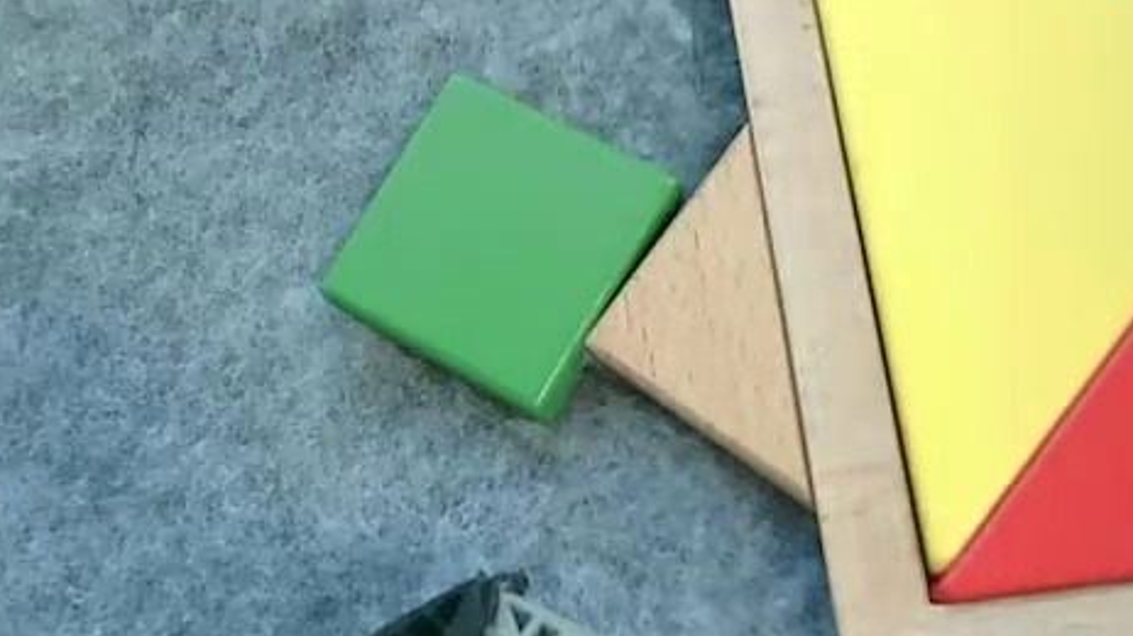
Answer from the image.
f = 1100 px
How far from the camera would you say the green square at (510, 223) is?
That's 14.5 centimetres.

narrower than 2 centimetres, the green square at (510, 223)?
nope

